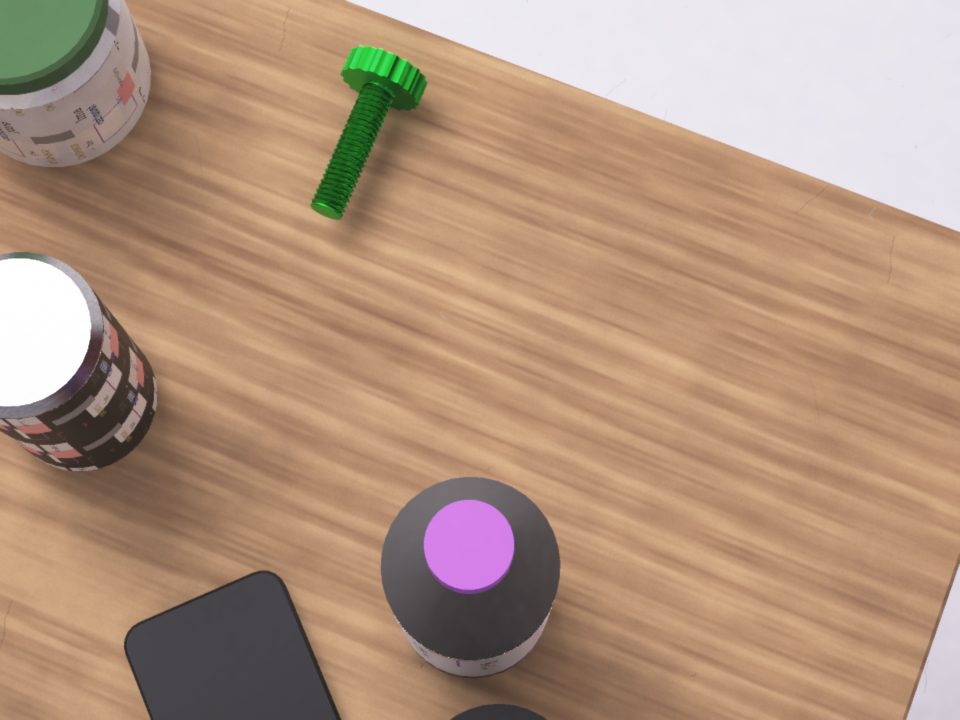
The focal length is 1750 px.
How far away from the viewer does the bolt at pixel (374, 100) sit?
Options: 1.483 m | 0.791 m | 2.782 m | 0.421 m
0.791 m
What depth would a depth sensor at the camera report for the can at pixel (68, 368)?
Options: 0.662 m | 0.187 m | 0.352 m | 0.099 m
0.662 m
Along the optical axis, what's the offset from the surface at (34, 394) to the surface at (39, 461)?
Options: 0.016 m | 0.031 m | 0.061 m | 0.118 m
0.118 m
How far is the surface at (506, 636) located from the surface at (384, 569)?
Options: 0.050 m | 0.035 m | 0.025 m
0.050 m
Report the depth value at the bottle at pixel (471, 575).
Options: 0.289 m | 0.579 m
0.579 m
